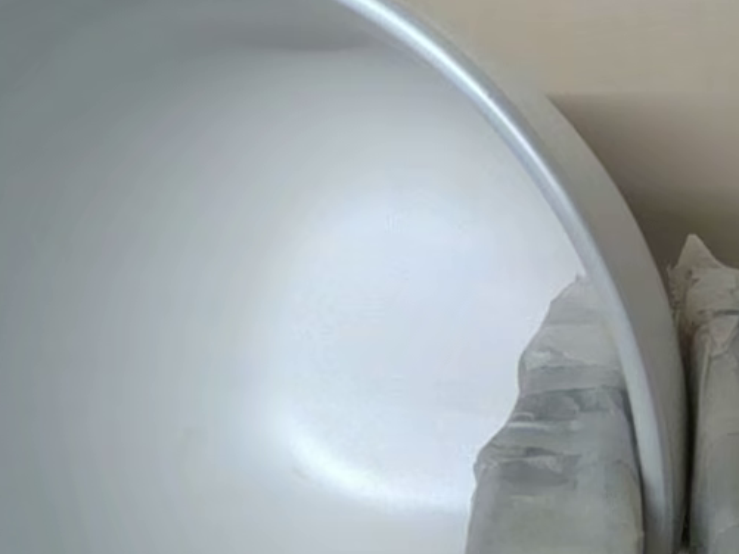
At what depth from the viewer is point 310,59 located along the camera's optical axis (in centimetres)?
15.3

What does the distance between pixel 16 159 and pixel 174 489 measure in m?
0.059

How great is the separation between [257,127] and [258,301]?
0.032m

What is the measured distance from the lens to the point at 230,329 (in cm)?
17.7

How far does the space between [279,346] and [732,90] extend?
95 millimetres

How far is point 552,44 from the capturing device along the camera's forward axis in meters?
0.185

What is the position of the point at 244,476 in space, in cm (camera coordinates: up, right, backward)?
(-3.6, -2.1, -17.7)

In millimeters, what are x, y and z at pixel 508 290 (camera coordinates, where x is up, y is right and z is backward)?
(-2, 24, -163)

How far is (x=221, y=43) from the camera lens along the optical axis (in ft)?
0.489

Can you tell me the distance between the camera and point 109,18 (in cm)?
13.8

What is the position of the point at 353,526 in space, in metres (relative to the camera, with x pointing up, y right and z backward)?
(-0.046, -0.002, -0.177)

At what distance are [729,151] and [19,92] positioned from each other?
0.380 ft

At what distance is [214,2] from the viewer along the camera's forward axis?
0.452 ft

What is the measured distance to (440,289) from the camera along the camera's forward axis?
0.169 metres

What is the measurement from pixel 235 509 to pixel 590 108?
0.099 metres

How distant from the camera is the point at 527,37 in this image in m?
0.187

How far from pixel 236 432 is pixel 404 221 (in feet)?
0.160

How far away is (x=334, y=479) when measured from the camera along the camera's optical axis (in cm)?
18.0
